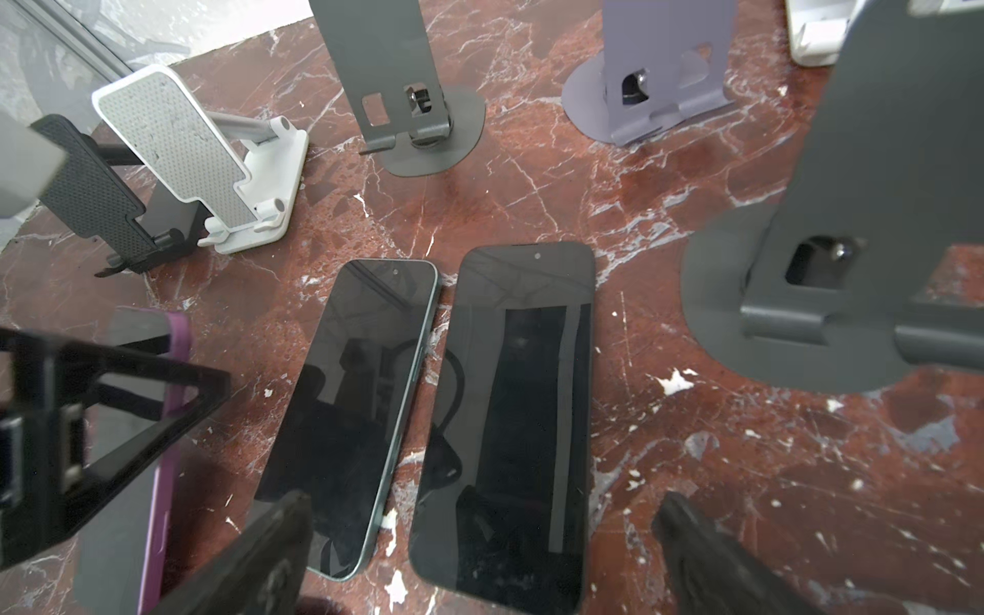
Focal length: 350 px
Based on the wrist camera, what up or down move of the end effector aligns it with the phone seen at column 500, row 515?

Jog 4.4 cm down.

As seen by the hand camera, should the hand move up or down to line up on the round-based grey stand seen at column 408, row 161?

Needs to go up.

gripper to the purple-grey stand seen at column 661, row 65: go left or go right?

Going by the photo, right.

tell me up or down in the wrist image to point at the purple-grey stand seen at column 661, row 65

Needs to go up.

Operator check: the round-based grey stand seen at column 408, row 161 left or right of TCP?

Left for the round-based grey stand seen at column 408, row 161.

